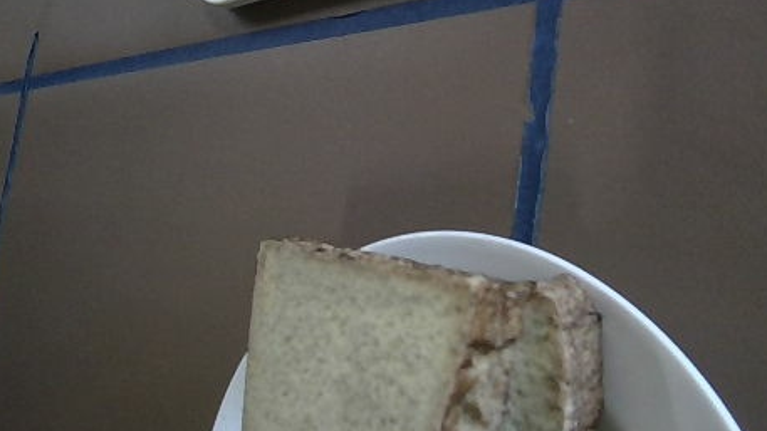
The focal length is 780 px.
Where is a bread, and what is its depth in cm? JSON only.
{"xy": [418, 394], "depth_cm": 16.1}
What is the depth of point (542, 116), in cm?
25.5
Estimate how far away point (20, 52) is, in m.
0.551
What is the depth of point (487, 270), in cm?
22.0
